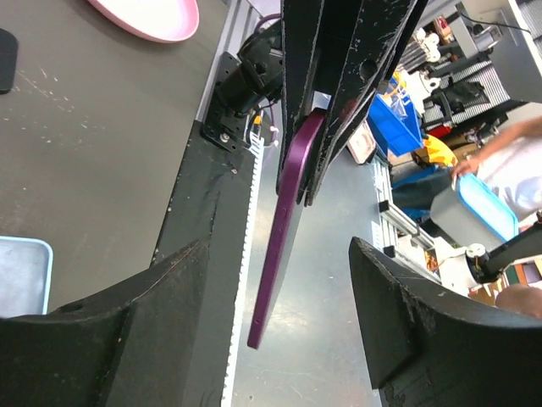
distance camera the point at <399, 132>
Report lengths in inches. Answer: I'd say 37.4 inches.
Which has the lower depth value, the point at <192, 335> or the point at <510, 374>? Answer: The point at <510, 374>, by the look of it.
Tell me the distance between the point at <414, 94> and the point at <399, 132>. Report lengths in inches. Answer: Around 15.9 inches.
Can you tell how far the point at <414, 94> is from the camera in inches? Answer: Maybe 49.1 inches.
Quick one: depth of the point at <345, 39> in inches? Answer: Estimated at 6.7 inches.
Are the camera and the point at <156, 176> separated by more than 10 inches? Answer: Yes
How far off is the point at <351, 202> from whoever took this picture in inches? Answer: Around 28.4 inches.
